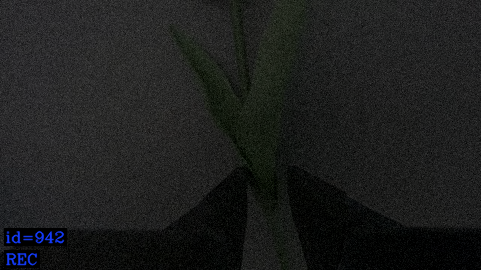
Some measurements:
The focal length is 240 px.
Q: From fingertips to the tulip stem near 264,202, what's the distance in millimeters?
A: 22 mm
